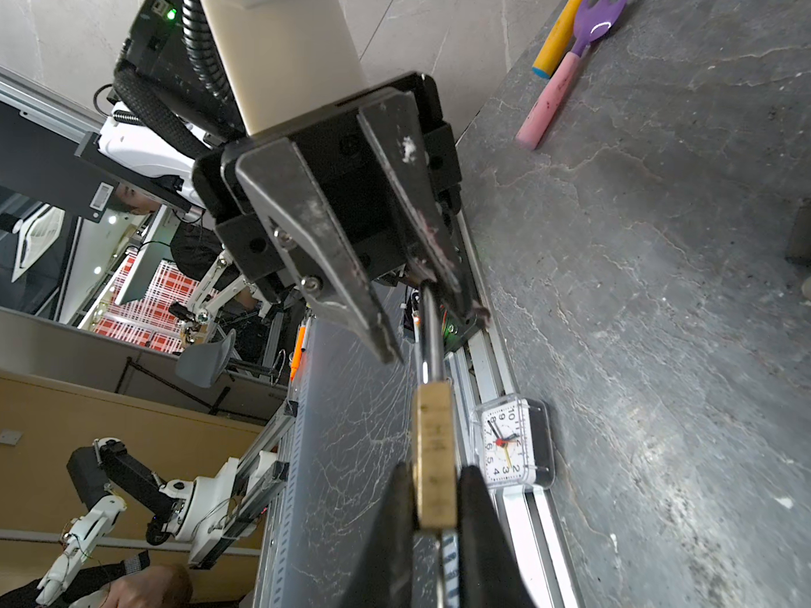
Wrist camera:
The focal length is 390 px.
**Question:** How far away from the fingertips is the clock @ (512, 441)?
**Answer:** 21.8 centimeters

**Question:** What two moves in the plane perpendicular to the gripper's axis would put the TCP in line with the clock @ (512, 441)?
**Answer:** right by 6.0 centimeters; down by 15.7 centimeters

